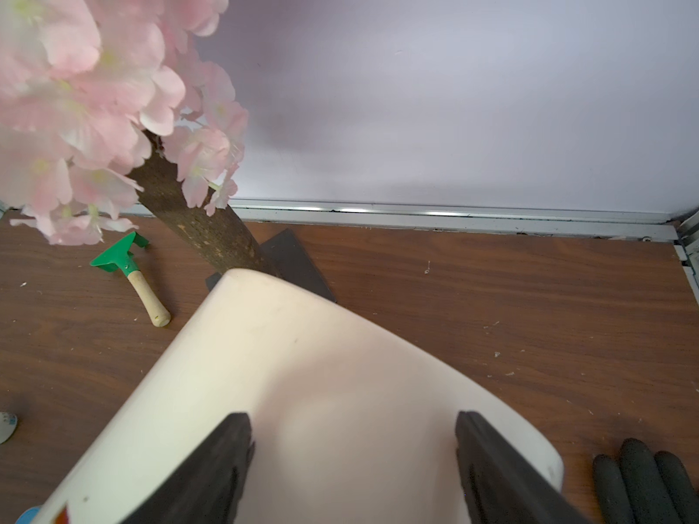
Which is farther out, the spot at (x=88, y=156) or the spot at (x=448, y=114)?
the spot at (x=448, y=114)
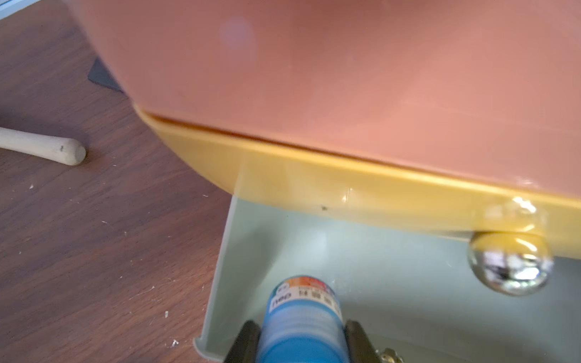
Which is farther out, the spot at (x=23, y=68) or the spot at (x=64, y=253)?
the spot at (x=23, y=68)
